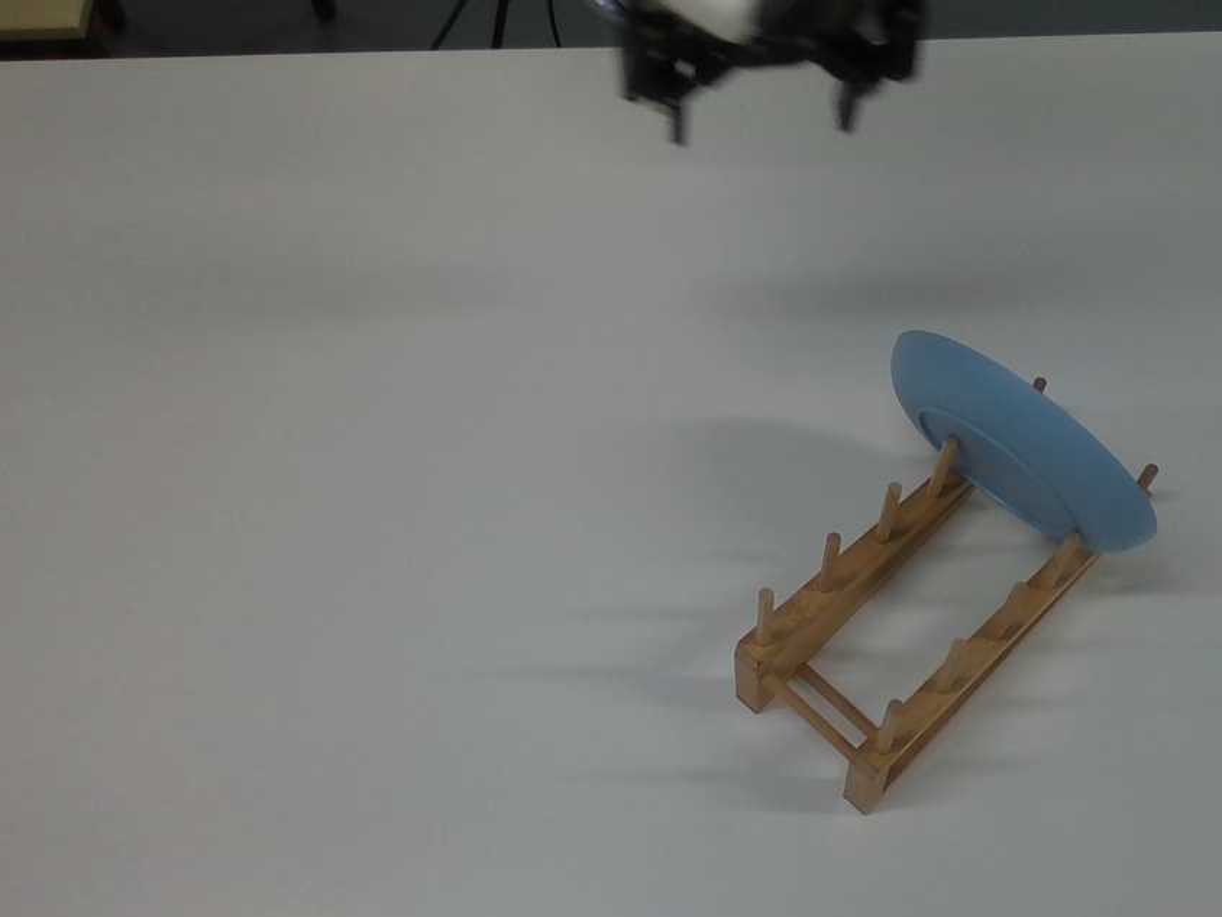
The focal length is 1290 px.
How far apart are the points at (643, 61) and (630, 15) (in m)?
0.022
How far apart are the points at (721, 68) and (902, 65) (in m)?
0.096
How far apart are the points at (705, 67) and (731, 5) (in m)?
0.136
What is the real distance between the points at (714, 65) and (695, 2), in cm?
12.7
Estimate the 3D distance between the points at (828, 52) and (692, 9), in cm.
14.0
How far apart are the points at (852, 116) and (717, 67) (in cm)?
9.6
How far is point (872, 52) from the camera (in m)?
0.669
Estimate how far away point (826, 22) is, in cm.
58.6
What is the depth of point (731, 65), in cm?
63.2
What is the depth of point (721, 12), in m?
0.502
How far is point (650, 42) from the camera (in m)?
0.613
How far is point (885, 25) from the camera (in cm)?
63.1
